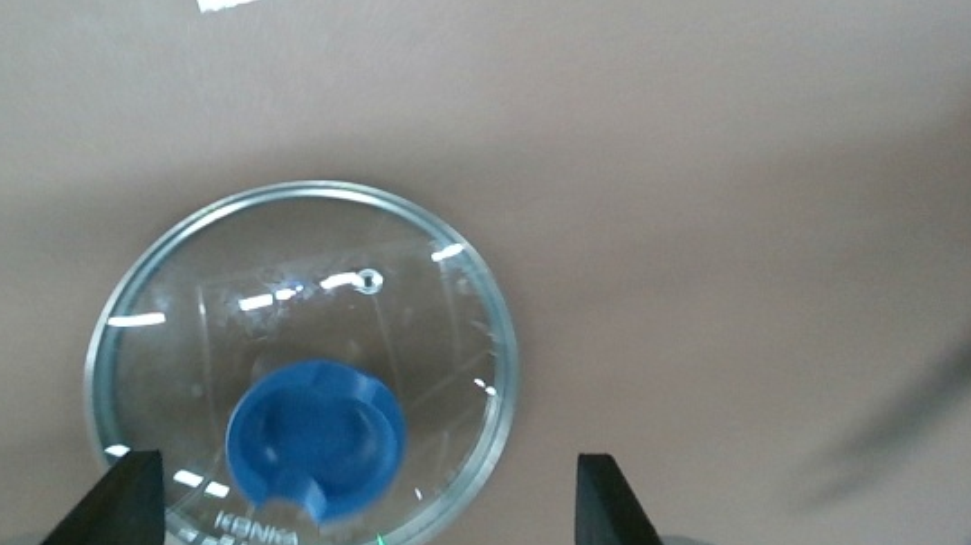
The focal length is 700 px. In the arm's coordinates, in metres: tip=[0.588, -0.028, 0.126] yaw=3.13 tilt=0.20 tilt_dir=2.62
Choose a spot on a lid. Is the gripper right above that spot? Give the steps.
Lid: at (304, 378)
Spot straight below the gripper: (336, 296)
Offset right in the image: about -0.015 m
Offset up in the image: about -0.016 m
Image right, in the arm's axes = (cos(yaw), sin(yaw)) = (cos(3.13), sin(3.13)) = (-1.000, 0.012)
Image up, in the arm's axes = (-sin(yaw), cos(yaw)) = (-0.012, -1.000)
Move = offset right * image right + offset up * image up = -0.015 * (-1.000, 0.012) + (-0.016) * (-0.012, -1.000) = (0.015, 0.016) m
New position = tip + move = (0.588, -0.028) + (0.015, 0.016) = (0.603, -0.012) m
Distance to move = sqrt(0.015^2 + 0.016^2) = 0.022 m
Lined up (within 0.02 m)? 0.022 >= 0.02, so no
